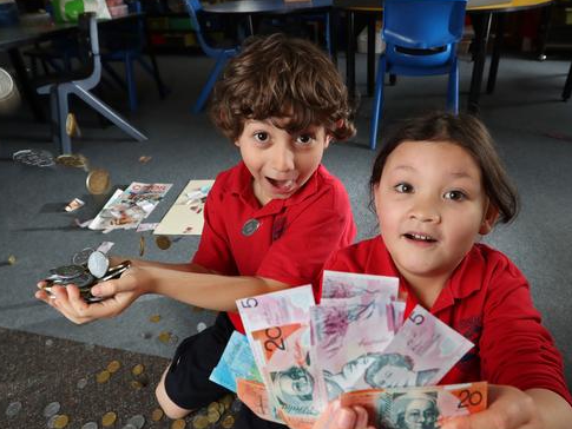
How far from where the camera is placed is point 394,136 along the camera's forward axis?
79cm

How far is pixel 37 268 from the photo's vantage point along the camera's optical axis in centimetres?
180

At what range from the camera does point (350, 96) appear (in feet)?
10.7

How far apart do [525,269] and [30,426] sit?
170 centimetres

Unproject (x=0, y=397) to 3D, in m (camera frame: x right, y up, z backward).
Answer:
(-0.85, -0.55, -1.25)

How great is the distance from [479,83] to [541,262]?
4.27ft

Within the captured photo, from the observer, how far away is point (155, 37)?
18.0 feet

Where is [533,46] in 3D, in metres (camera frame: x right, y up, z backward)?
(2.49, 1.69, -4.33)

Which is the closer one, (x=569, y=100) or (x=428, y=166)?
(x=428, y=166)

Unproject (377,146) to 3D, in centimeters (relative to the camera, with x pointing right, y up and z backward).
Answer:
(57, 42, -266)

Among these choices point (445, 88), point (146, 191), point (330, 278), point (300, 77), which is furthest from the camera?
point (445, 88)

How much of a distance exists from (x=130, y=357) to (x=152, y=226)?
0.81m

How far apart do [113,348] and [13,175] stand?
183cm

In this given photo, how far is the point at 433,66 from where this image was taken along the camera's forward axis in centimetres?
239

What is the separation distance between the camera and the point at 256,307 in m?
0.51

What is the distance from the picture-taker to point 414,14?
85.3 inches

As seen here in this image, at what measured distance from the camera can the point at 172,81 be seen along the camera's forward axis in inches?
171

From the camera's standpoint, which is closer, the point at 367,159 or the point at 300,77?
the point at 300,77

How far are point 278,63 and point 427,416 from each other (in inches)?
28.1

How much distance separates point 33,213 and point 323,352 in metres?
2.20

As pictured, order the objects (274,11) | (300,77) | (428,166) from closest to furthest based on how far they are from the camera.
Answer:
(428,166)
(300,77)
(274,11)

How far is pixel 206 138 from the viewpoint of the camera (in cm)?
297

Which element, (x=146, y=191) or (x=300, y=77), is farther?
(x=146, y=191)
